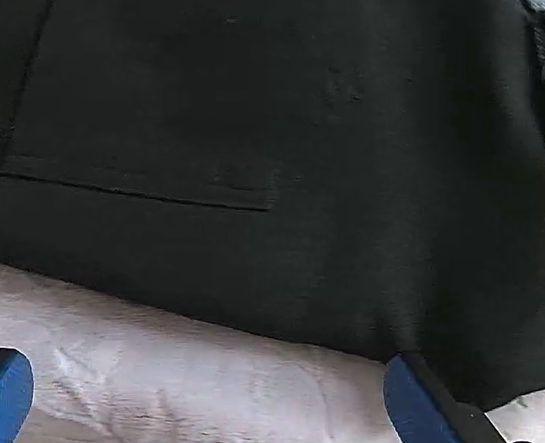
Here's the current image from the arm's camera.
Depth-wise, of the point at (394, 6) and the point at (295, 294), the nearer is the point at (295, 294).
A string stretched from the point at (362, 145) to the point at (118, 309) would measure eleven centimetres.
The depth of the point at (63, 317) is fifteen centimetres.
The distance between the camera and the point at (118, 309) comes out to fifteen centimetres.
Looking through the camera, the point at (414, 205) is about seventeen centimetres away.
distance from the point at (414, 205) to the point at (295, 294) is roughly six centimetres
